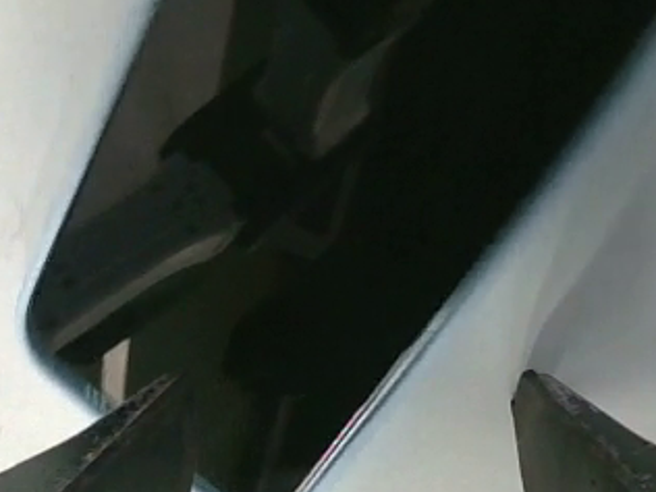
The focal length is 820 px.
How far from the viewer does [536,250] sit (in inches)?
5.71

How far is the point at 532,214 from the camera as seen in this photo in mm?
144

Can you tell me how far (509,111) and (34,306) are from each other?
116mm

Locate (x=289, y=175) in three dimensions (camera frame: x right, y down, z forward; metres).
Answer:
(-0.007, -0.013, 0.158)

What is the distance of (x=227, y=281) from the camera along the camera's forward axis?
6.63 inches

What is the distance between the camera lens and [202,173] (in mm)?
164

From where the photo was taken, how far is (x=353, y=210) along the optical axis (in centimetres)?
15.5

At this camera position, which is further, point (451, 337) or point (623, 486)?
point (451, 337)

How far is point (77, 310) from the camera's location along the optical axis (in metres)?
0.184

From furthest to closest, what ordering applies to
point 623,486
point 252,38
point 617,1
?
1. point 252,38
2. point 617,1
3. point 623,486

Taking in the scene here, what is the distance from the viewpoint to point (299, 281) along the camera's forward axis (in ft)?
0.533

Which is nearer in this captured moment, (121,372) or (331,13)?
(331,13)

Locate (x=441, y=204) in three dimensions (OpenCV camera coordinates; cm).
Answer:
(2.1, -0.7, 14.9)

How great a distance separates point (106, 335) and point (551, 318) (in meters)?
0.097

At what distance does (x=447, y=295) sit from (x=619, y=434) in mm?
52

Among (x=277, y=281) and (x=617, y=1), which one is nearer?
(x=617, y=1)

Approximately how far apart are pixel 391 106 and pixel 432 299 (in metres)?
0.037

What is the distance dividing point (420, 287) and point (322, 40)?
4.9cm

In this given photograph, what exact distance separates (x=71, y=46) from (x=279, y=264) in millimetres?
61

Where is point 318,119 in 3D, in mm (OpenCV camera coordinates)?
(-2, -23, 153)

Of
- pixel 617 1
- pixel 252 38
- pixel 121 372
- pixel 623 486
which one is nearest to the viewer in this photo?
pixel 623 486

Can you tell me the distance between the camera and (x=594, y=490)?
9.8cm

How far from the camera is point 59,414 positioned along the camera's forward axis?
0.194 metres
